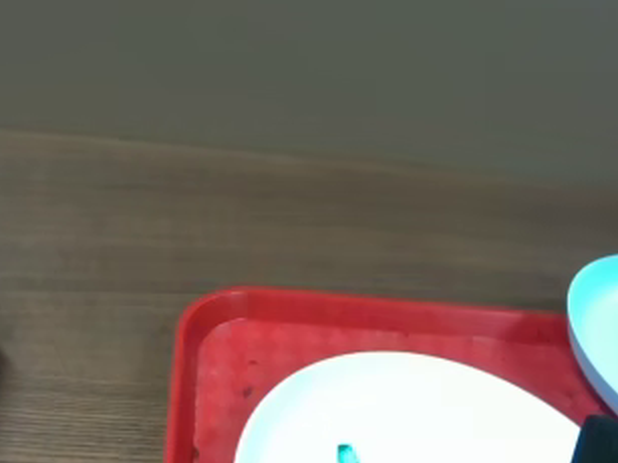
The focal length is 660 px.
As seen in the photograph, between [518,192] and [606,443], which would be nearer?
[606,443]

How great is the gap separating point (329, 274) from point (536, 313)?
13.5cm

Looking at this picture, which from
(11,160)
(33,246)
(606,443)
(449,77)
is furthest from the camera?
(449,77)

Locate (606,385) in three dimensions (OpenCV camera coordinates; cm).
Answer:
(16.1, 8.4, 37.1)

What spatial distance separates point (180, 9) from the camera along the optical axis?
0.546m

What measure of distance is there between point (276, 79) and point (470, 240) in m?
0.221

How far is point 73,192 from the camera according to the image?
494 millimetres

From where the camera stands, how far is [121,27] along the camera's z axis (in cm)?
54.5

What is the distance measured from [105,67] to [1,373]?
0.324 metres

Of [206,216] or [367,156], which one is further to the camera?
[367,156]

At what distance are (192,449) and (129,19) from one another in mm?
385

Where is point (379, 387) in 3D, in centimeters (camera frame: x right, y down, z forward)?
(3.6, 8.1, 34.8)

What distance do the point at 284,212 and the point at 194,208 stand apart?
2.86 inches

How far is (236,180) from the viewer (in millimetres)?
560

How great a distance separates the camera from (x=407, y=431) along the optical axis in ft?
1.101

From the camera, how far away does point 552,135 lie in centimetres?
66.8

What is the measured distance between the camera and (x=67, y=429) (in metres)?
0.301

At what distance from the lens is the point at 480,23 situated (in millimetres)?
595

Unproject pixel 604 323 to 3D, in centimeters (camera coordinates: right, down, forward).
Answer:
(18.4, 5.7, 42.7)

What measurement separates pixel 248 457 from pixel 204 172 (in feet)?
1.047

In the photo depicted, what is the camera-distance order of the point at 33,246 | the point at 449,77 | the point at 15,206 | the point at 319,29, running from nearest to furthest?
1. the point at 33,246
2. the point at 15,206
3. the point at 319,29
4. the point at 449,77

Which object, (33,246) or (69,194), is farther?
(69,194)

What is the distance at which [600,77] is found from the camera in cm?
64.3
